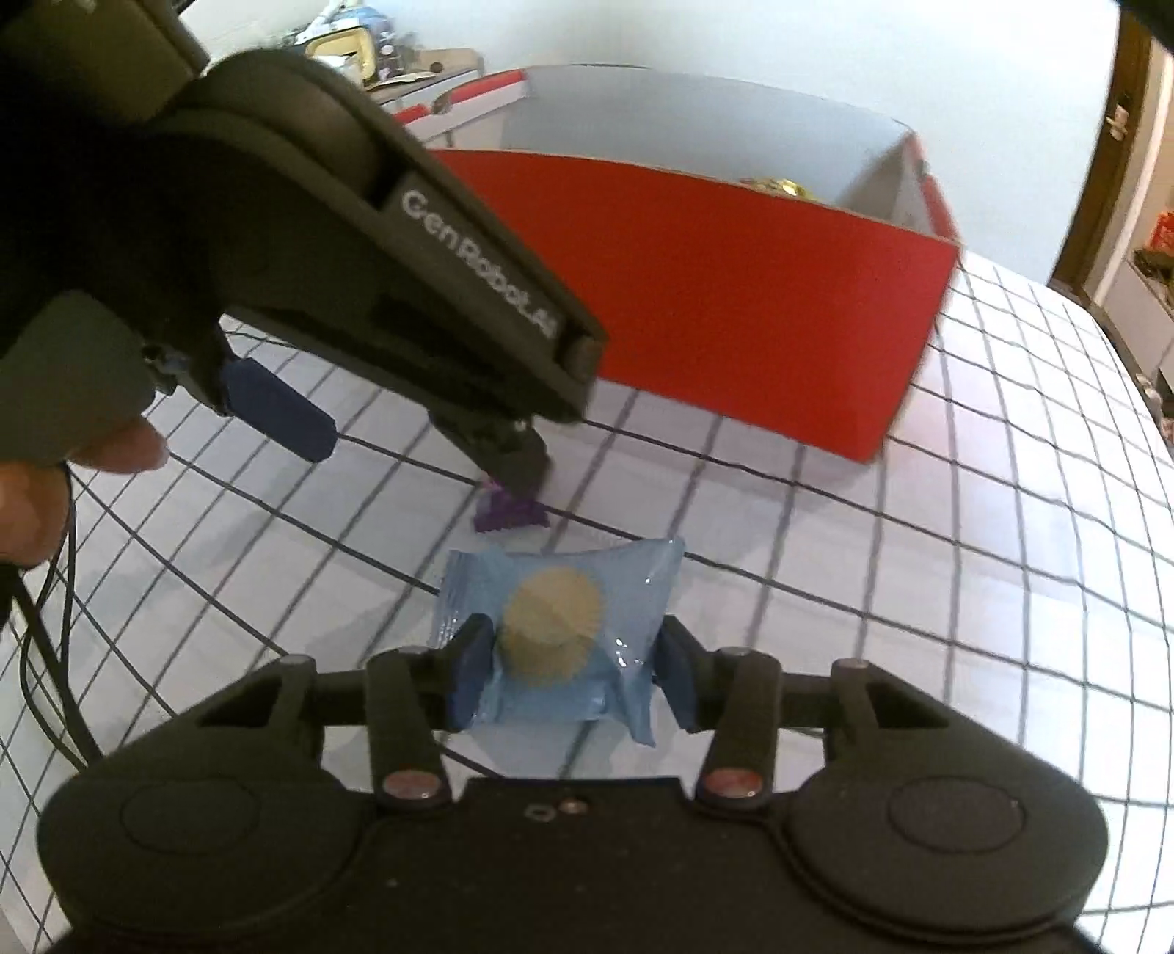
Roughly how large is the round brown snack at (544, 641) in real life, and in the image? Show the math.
Real span ≈ 3.3 cm
Edge pixels: (533, 684), (566, 566)
Span in the image = sqrt((566 - 533)^2 + (684 - 566)^2) = 123 px
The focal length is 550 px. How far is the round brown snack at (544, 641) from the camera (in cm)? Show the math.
Distance = focal length * real span / span in the image = 550 * 3.3 / 123 = 14.8 cm
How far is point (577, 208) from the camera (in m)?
0.173
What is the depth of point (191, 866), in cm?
3.5
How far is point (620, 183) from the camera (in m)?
0.157
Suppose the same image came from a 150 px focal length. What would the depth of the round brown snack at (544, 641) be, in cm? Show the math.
Distance = focal length * real span / span in the image = 150 * 3.3 / 123 = 4.0 cm
